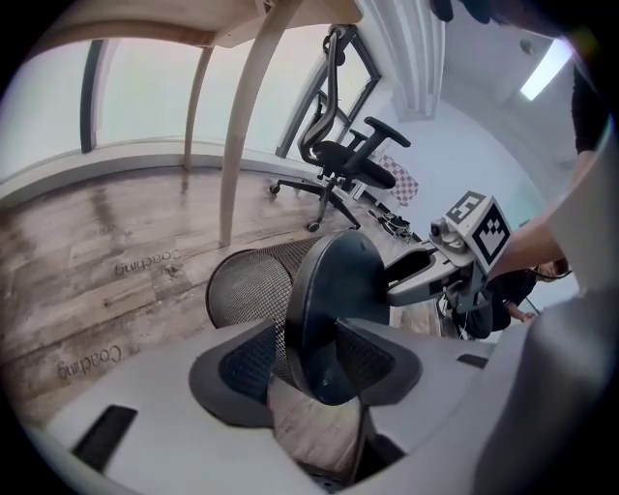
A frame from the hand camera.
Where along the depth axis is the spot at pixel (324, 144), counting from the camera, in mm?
646 mm.
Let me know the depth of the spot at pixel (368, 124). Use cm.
51.0 cm.
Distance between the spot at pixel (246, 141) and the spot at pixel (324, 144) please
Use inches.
38.1 in.
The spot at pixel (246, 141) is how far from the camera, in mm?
1153 mm.
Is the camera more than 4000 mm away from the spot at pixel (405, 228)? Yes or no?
No.
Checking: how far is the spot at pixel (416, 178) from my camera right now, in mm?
2032 mm.
